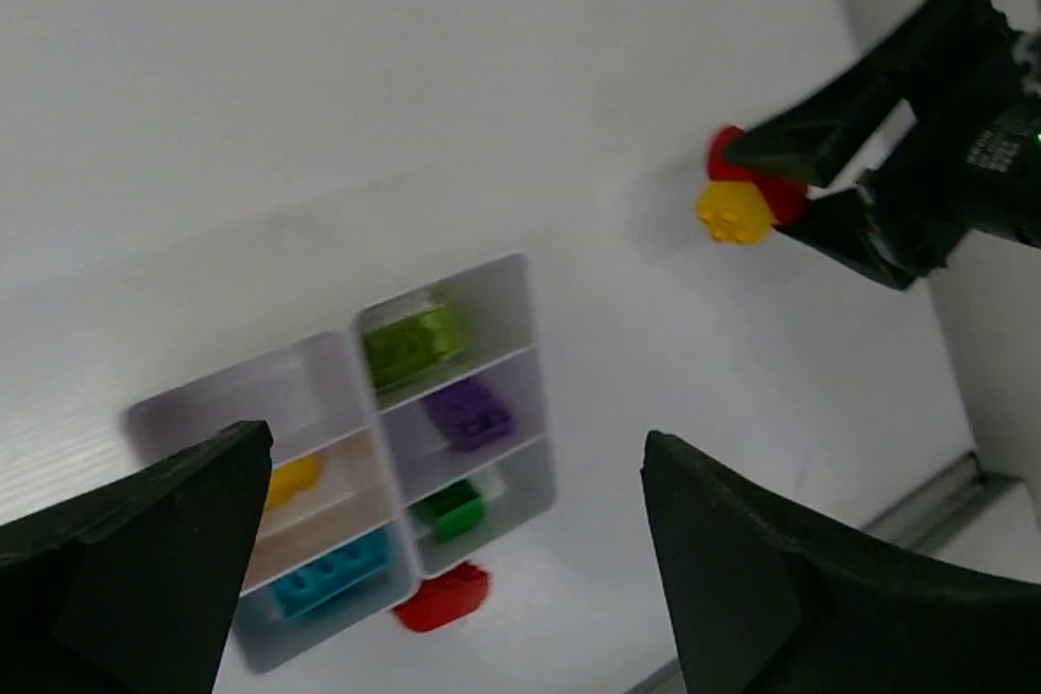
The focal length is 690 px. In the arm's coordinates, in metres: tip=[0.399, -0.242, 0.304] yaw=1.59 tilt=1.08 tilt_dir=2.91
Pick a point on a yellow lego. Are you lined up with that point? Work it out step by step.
Yellow lego: at (735, 211)
Spot straight below the gripper: (304, 451)
Gap right in the picture ≈ 0.223 m
Gap up in the picture ≈ 0.135 m
Picture right, in the arm's axes = (cos(yaw), sin(yaw)) = (cos(1.59), sin(1.59)) = (-0.019, 1.000)
Picture up, in the arm's axes = (-sin(yaw), cos(yaw)) = (-1.000, -0.019)
Move = gap right × picture right + gap up × picture up = 0.223 × (-0.019, 1.000) + 0.135 × (-1.000, -0.019) = (-0.139, 0.220) m
Goal = tip + move = (0.399, -0.242) + (-0.139, 0.220) = (0.260, -0.022) m
Distance to move = √((-0.139)² + 0.220²) = 0.260 m
Lined up (within 0.02 m)? 0.260 ≥ 0.02, so no
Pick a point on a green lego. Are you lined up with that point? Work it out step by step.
Green lego: at (451, 512)
Spot straight below the gripper: (304, 451)
Gap right in the picture ≈ 0.098 m
Gap up in the picture ≈ -0.034 m
Picture right, in the arm's axes = (cos(yaw), sin(yaw)) = (cos(1.59), sin(1.59)) = (-0.019, 1.000)
Picture up, in the arm's axes = (-sin(yaw), cos(yaw)) = (-1.000, -0.019)
Move = gap right × picture right + gap up × picture up = 0.098 × (-0.019, 1.000) + (-0.034) × (-1.000, -0.019) = (0.032, 0.099) m
Goal = tip + move = (0.399, -0.242) + (0.032, 0.099) = (0.431, -0.143) m
Distance to move = √(0.032² + 0.099²) = 0.104 m
Lined up (within 0.02 m)? 0.104 ≥ 0.02, so no
